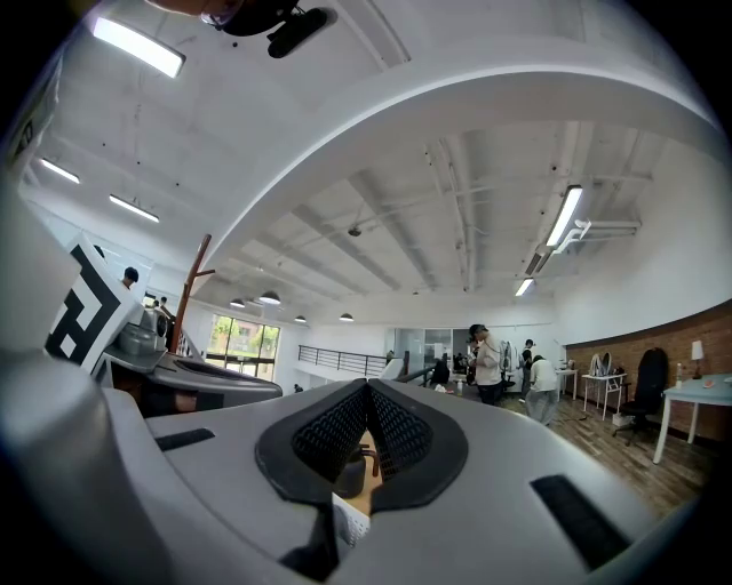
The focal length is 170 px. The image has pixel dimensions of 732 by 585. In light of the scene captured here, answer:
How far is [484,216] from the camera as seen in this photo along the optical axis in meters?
2.48

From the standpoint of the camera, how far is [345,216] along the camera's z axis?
117.89 inches

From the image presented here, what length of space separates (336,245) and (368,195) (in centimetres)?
150.0

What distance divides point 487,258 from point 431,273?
1587 millimetres

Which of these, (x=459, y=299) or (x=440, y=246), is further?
(x=459, y=299)

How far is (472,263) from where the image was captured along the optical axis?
11.671ft

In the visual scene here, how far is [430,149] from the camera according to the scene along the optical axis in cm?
163.1

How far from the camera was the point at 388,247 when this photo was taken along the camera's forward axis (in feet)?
12.81

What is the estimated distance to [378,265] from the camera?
4.83 meters

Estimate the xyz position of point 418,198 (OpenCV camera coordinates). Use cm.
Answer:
(79.3, -150.5, 246.4)

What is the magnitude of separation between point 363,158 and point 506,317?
580.3 cm

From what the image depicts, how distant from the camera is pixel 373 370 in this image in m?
6.13

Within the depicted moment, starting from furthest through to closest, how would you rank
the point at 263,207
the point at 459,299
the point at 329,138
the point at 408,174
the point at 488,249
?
1. the point at 459,299
2. the point at 488,249
3. the point at 408,174
4. the point at 263,207
5. the point at 329,138

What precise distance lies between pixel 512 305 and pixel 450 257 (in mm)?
2821

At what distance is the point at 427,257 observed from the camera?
406.4 cm

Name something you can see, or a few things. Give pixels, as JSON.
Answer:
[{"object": "black jug", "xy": [350, 474]}]

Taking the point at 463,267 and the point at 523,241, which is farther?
the point at 463,267

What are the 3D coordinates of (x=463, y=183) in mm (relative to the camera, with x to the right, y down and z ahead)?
(1278, -1469, 1896)
